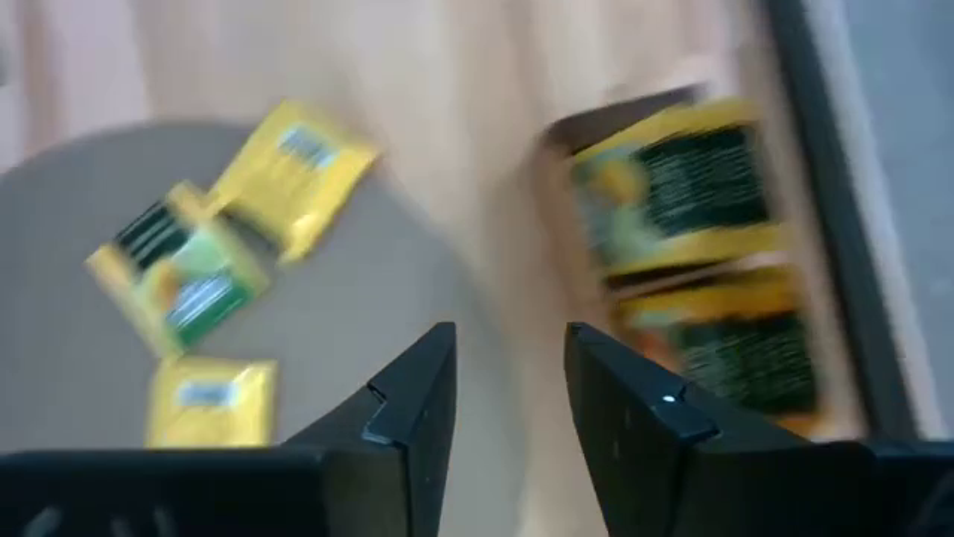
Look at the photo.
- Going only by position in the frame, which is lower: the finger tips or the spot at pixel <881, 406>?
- The spot at pixel <881, 406>
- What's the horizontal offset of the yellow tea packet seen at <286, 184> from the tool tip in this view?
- Left by 0.114 metres
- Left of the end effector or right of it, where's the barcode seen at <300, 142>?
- Left
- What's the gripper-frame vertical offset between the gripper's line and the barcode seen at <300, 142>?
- Up by 0.026 metres
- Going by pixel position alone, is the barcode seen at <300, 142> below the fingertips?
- No
